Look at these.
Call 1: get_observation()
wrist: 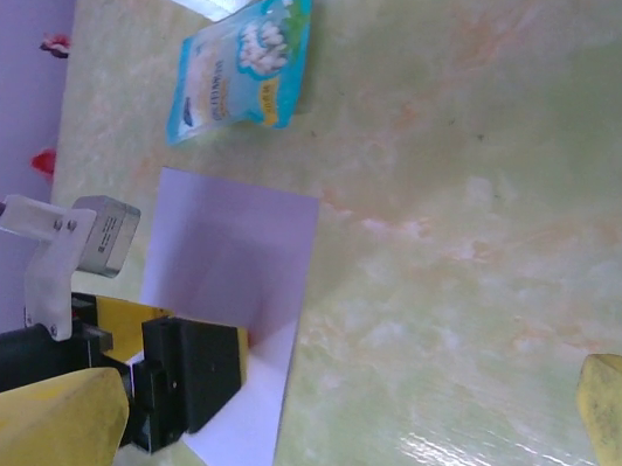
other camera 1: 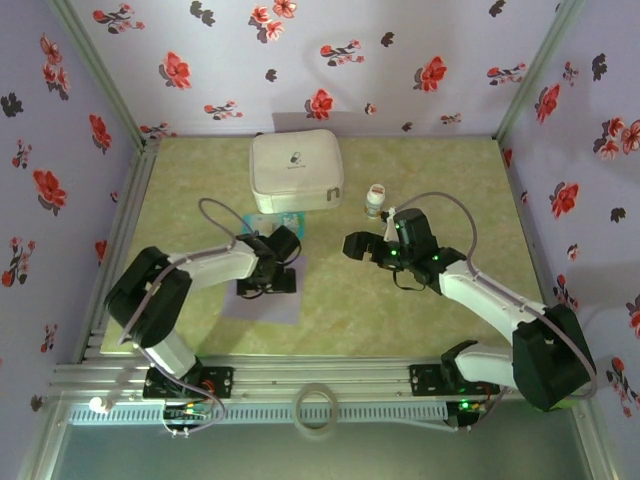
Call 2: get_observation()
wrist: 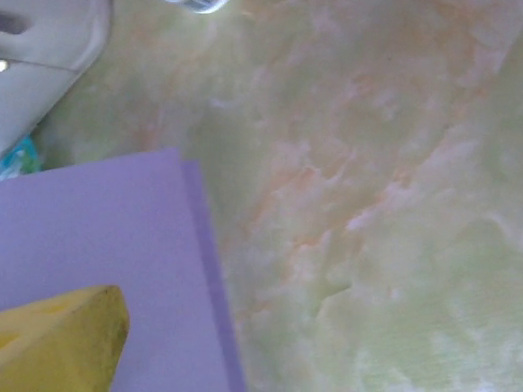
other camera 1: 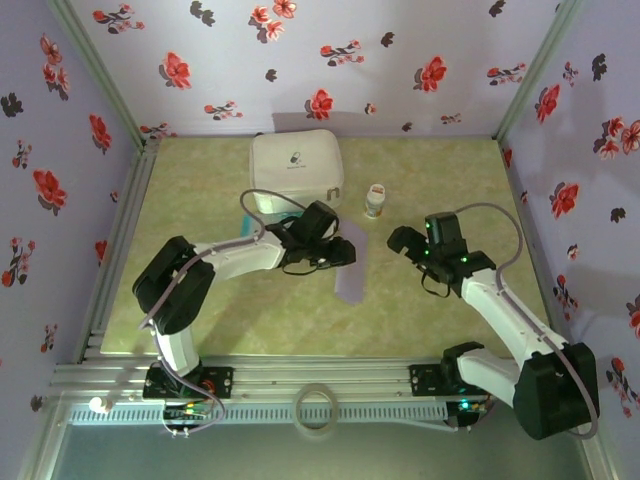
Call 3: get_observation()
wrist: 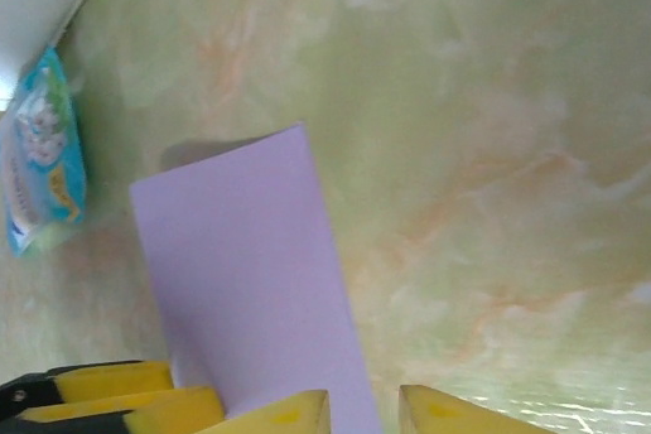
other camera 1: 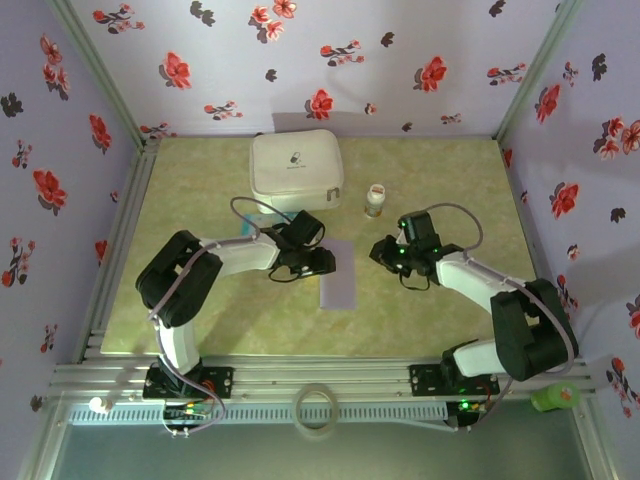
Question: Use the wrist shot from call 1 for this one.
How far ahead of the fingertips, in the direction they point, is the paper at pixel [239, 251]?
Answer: around 201 mm

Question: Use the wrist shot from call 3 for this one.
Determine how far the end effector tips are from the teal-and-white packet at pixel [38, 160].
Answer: around 249 mm

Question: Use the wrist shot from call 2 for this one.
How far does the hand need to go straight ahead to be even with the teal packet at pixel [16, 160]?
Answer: around 222 mm

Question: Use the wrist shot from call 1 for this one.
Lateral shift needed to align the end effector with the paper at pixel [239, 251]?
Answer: left by 72 mm

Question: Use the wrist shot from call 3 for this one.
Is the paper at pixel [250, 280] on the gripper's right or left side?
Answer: left

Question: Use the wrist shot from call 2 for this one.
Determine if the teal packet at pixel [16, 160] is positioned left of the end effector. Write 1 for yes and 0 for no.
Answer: 1

